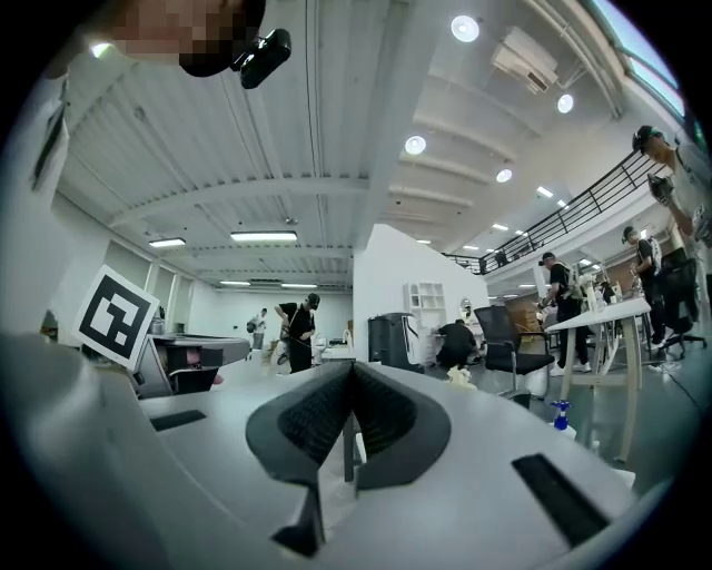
What's farther from the viewpoint: the surface at [219, 271] or the surface at [444, 294]?
Answer:
the surface at [219, 271]
Length of the straight line joining the surface at [215, 266] and the surface at [494, 227]? Round it.
Answer:
about 35 ft
Are the camera and the surface at [234, 322] less than 8 ft apart? Return a boolean.
Answer:
false
Camera-to-surface at [494, 227] range? Round it.
Answer:
about 19 ft
